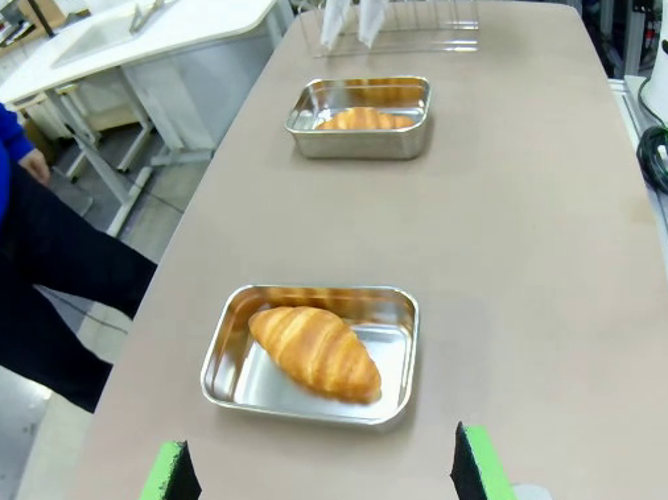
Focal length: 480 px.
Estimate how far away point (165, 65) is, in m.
1.738
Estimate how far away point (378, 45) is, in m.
0.764
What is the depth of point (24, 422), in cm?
162.1
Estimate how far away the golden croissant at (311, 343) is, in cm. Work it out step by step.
Real size: about 12.6 cm
Opposite edges: (275, 307), (370, 402)
Size in the image = sqrt((370 - 275)^2 + (402 - 307)^2) = 134 px
Distance from the camera = focal length * real size / size in the image = 480 * 12.6 / 134 = 45.1 cm
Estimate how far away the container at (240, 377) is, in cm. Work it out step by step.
Real size: about 12.1 cm
Opposite edges: (302, 418), (317, 288)
Size in the image = sqrt((317 - 302)^2 + (418 - 288)^2) = 131 px
Distance from the camera = focal length * real size / size in the image = 480 * 12.1 / 131 = 44.3 cm
